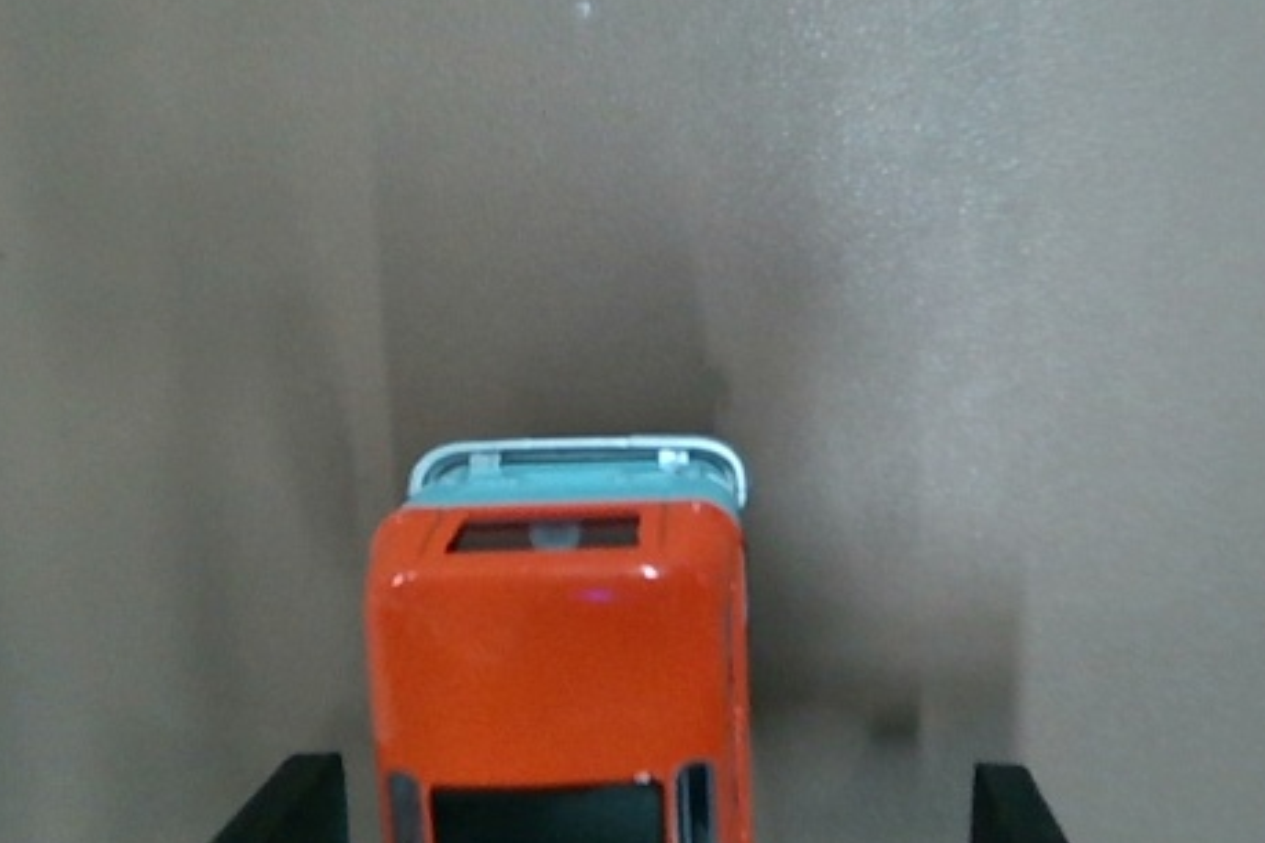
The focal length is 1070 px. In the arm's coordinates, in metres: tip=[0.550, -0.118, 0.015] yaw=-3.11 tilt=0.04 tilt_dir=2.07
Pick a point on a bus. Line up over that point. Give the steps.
Bus: at (571, 794)
Spot straight below the gripper: (669, 789)
Gap right in the picture ≈ -0.009 m
Gap up in the picture ≈ 0.020 m
Picture right, in the arm's axes = (cos(yaw), sin(yaw)) = (cos(-3.11), sin(-3.11)) = (-1.000, -0.032)
Picture up, in the arm's axes = (-sin(yaw), cos(yaw)) = (0.032, -1.000)
Move = gap right × picture right + gap up × picture up = -0.009 × (-1.000, -0.032) + 0.020 × (0.032, -1.000) = (0.010, -0.020) m
Target = tip + move = (0.550, -0.118) + (0.010, -0.020) = (0.560, -0.138) m
Length of the move = √(0.010² + (-0.020)²) = 0.022 m
Lined up before moving (within 0.02 m)? 0.022 ≥ 0.02, so no
